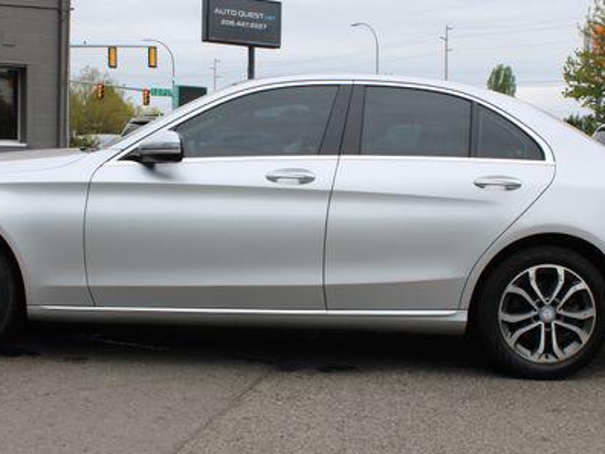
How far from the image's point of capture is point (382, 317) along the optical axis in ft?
17.2

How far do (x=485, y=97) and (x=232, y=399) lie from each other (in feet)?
7.17

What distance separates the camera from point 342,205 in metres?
5.17

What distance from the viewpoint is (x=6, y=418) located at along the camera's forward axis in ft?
14.3

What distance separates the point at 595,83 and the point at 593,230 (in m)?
31.8

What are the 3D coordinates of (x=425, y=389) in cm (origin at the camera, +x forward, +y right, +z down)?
(507, 62, 82)

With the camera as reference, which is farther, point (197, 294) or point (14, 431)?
point (197, 294)

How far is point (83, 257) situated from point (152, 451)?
1.50 metres

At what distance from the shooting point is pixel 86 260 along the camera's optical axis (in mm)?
5180

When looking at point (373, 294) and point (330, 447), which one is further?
point (373, 294)

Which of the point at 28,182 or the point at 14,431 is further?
the point at 28,182

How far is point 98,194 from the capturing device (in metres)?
5.18

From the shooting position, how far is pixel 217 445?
4.09m

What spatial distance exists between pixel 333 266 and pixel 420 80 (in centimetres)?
121

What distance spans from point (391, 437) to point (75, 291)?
6.29 ft

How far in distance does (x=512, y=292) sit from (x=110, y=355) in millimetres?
2223

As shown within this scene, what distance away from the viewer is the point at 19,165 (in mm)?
5316

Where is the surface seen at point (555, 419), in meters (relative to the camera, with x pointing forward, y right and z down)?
(4.61, 1.15, 0.88)

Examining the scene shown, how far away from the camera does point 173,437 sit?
13.7 ft

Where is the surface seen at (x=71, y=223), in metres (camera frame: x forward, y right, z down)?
(5.17, -1.21, -0.02)

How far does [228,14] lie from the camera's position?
98.7 ft
